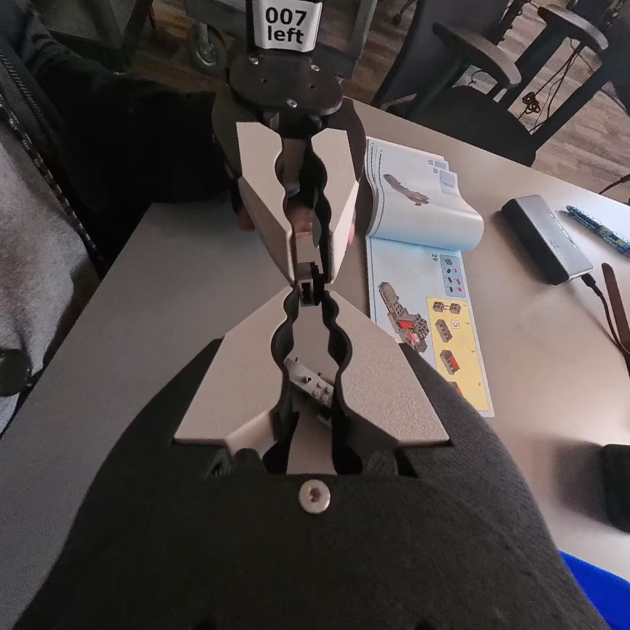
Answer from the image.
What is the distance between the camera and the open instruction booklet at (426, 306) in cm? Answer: 29.3 centimetres
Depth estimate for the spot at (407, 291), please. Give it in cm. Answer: 29.4 centimetres
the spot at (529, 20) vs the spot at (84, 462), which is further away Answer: the spot at (529, 20)
